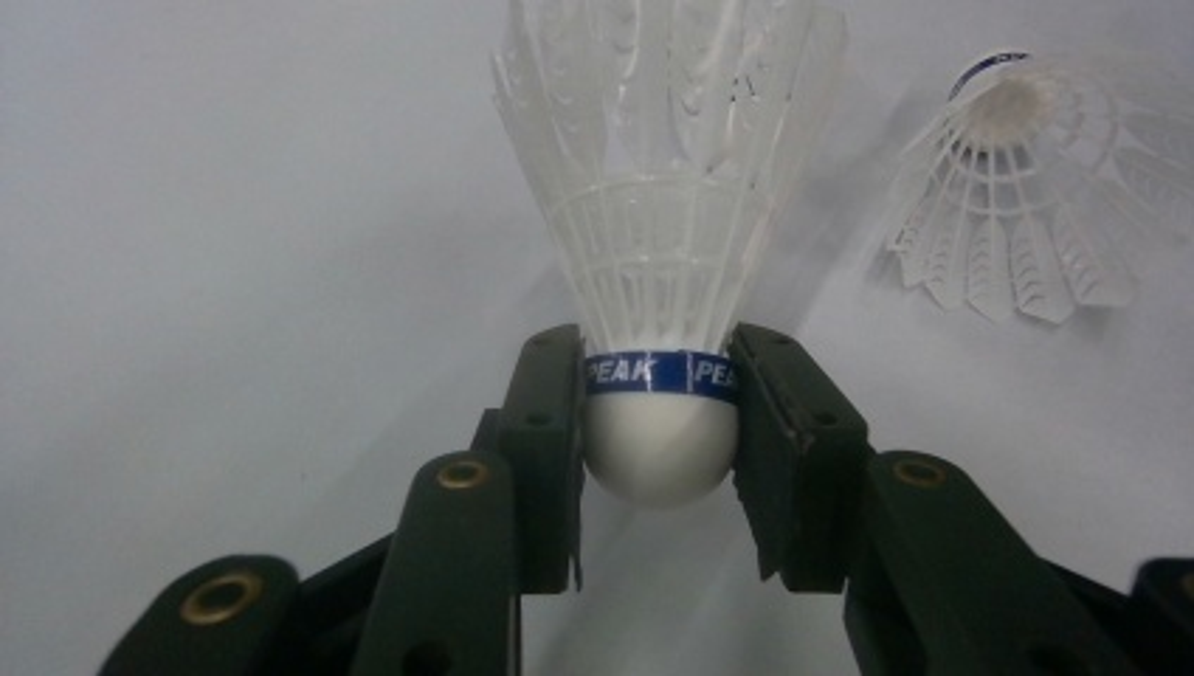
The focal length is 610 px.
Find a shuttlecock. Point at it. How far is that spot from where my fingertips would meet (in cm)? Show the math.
Where the fingertips would meet: pixel (649, 379), depth ≈ 11.4 cm
Shuttlecock: pixel (1043, 190), depth ≈ 16.3 cm
Ahead = object depth - fingertip depth = 16.3 - 11.4 = 4.9 cm
Right of the fingertips ≈ 11.0 cm
Down from the fingertips ≈ -4.7 cm
Straight-line distance = √(ahead² + right² + down²) = √(4.9² + 11.0² + (-4.7)²) = 12.9 cm
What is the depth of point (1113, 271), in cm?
14.3
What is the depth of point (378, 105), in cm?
18.9
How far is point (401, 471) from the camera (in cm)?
12.7
